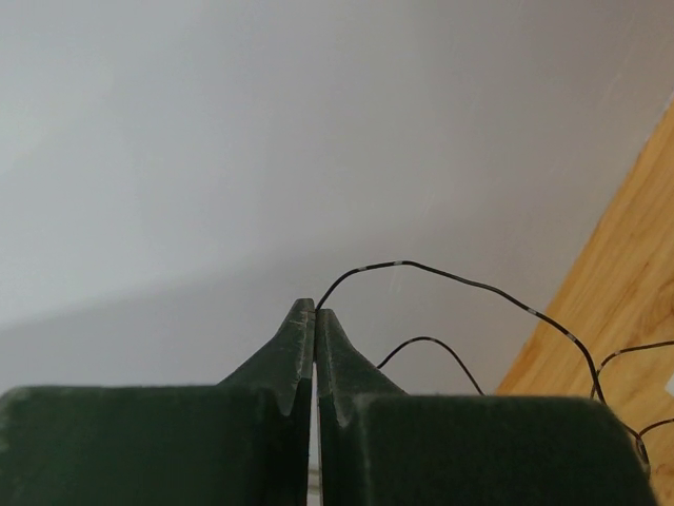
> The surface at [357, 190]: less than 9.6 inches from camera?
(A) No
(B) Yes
A
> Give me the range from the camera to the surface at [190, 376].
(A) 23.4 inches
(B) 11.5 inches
A
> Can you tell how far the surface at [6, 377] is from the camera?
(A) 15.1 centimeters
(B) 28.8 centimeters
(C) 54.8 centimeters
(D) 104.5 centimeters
C
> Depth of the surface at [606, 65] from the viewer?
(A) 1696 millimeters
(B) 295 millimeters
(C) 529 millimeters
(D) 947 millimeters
C
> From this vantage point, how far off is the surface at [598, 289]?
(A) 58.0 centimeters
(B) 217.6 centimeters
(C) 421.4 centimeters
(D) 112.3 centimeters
A
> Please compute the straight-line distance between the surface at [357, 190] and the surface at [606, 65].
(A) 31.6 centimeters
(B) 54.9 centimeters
A
